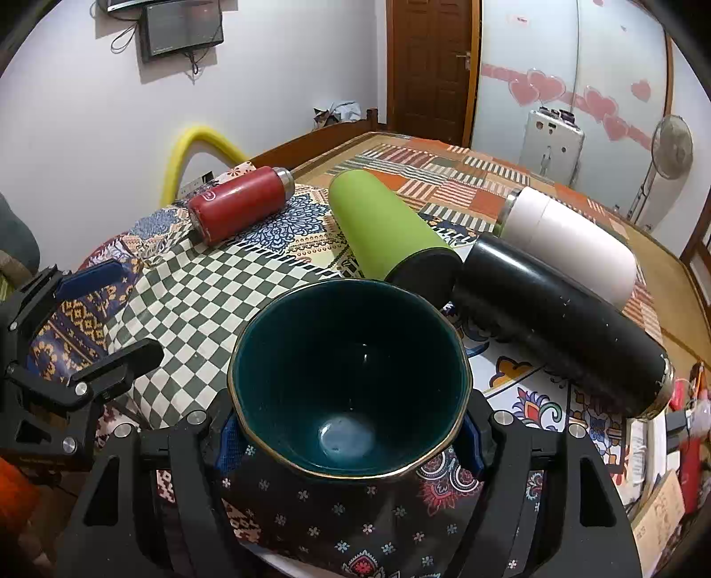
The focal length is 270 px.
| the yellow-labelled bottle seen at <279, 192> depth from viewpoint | No yellow-labelled bottle in view |
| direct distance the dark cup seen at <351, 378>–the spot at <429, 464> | 2.8 inches |
